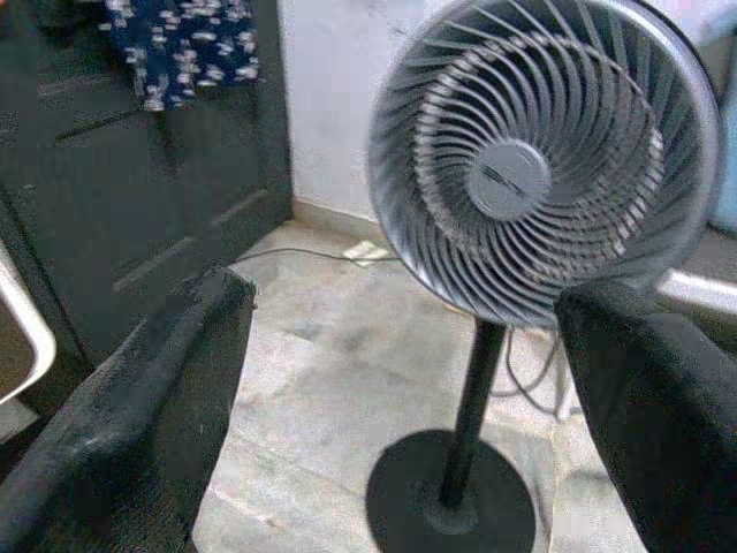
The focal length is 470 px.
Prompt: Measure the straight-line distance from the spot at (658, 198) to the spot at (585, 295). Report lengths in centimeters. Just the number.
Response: 28.1

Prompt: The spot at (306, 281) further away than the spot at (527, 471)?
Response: Yes

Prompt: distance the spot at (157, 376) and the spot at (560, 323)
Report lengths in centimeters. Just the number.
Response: 8.1

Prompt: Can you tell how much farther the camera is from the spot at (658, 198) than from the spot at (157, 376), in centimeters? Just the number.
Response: 25.8

